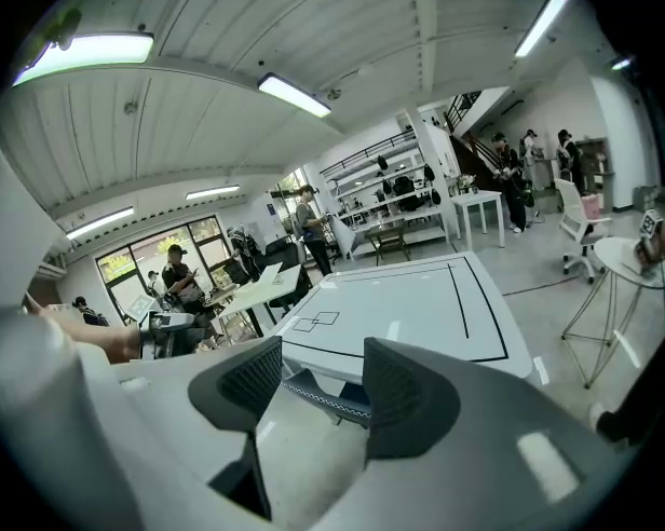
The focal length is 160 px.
<question>Do you have the table in sight?</question>
<answer>yes</answer>
<question>i need the depth for the spot at (190, 151)
(Unit: feet) Answer in a sentence.</question>
<answer>Its depth is about 5.4 ft.</answer>
<question>what's the real distance the spot at (272, 122) to the spot at (215, 342)
(Unit: feet) Tell me briefly.</question>
<answer>Just about 11.7 ft.</answer>
